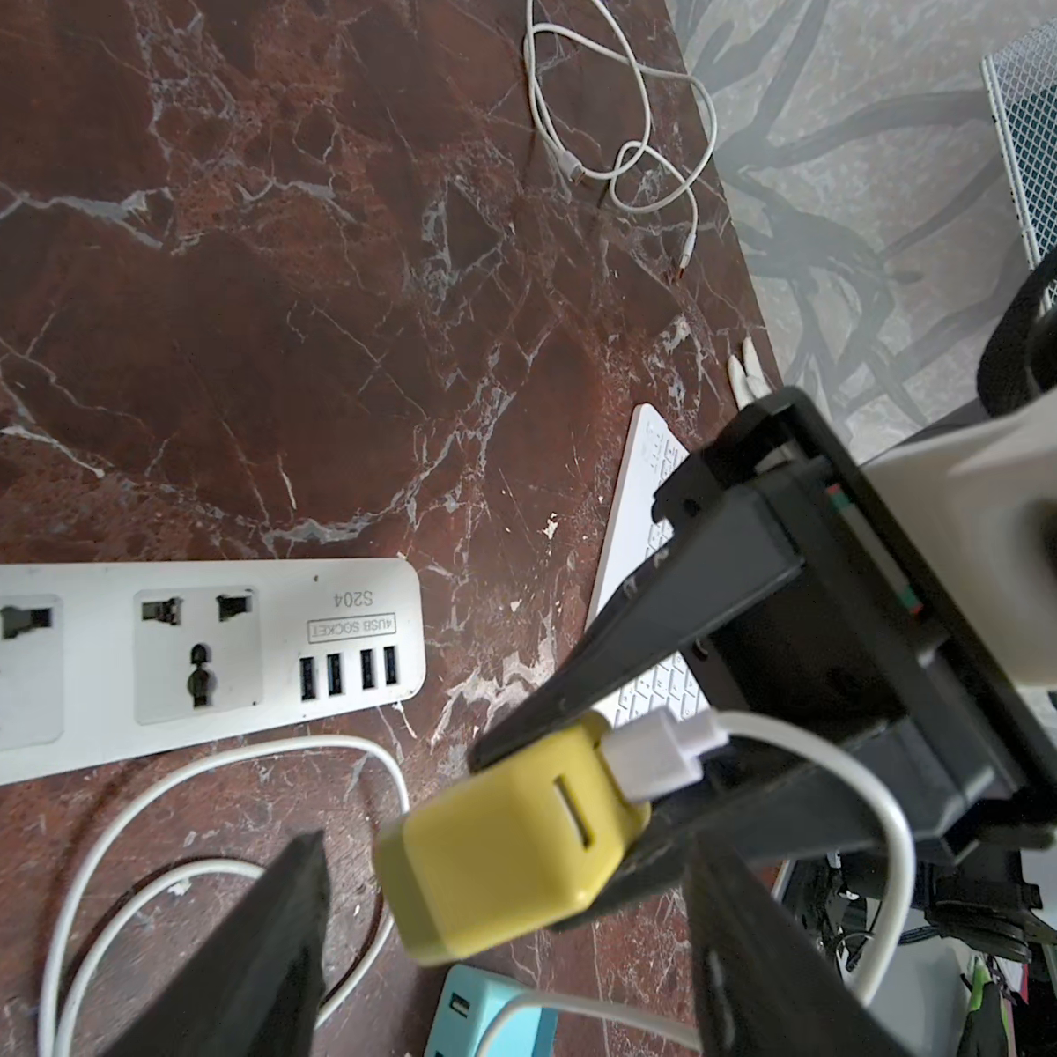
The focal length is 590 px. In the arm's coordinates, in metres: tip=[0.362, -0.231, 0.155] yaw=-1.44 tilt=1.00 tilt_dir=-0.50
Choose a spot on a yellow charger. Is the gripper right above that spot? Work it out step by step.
Yellow charger: at (511, 846)
Spot straight below the gripper: (427, 840)
Error right in the image: about 0.008 m
Error up in the image: about 0.000 m
Image right, in the arm's axes = (cos(yaw), sin(yaw)) = (cos(-1.44), sin(-1.44)) = (0.130, -0.991)
Image up, in the arm's axes = (-sin(yaw), cos(yaw)) = (0.991, 0.130)
Move = error right * image right + error up * image up = 0.008 * (0.130, -0.991) + 0.000 * (0.991, 0.130) = (0.001, -0.008) m
Goal = tip + move = (0.362, -0.231) + (0.001, -0.008) = (0.363, -0.239) m
Length of the move = sqrt(0.001^2 + (-0.008)^2) = 0.008 m
Lined up (within 0.02 m)? 0.008 < 0.02, so yes
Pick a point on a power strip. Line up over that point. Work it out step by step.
Power strip: at (77, 669)
Spot straight below the gripper: (427, 840)
Error right in the image: about -0.047 m
Error up in the image: about 0.031 m
Image right, in the arm's axes = (cos(yaw), sin(yaw)) = (cos(-1.44), sin(-1.44)) = (0.130, -0.991)
Image up, in the arm's axes = (-sin(yaw), cos(yaw)) = (0.991, 0.130)
Move = error right * image right + error up * image up = -0.047 * (0.130, -0.991) + 0.031 * (0.991, 0.130) = (0.025, 0.051) m
Goal = tip + move = (0.362, -0.231) + (0.025, 0.051) = (0.387, -0.180) m
Length of the move = sqrt(0.025^2 + 0.051^2) = 0.057 m
Lined up before moving (within 0.02 m)? 0.057 >= 0.02, so no
